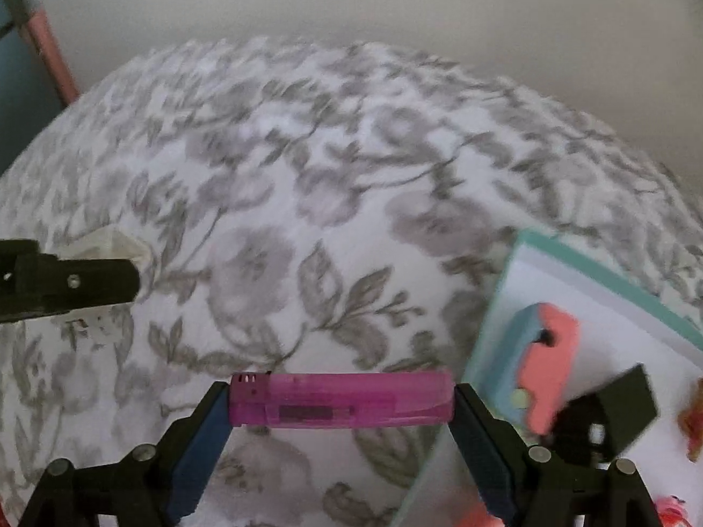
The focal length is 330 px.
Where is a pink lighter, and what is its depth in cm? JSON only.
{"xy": [312, 401], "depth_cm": 10.7}
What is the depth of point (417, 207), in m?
0.221
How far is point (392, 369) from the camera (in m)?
0.175
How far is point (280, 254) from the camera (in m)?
0.213
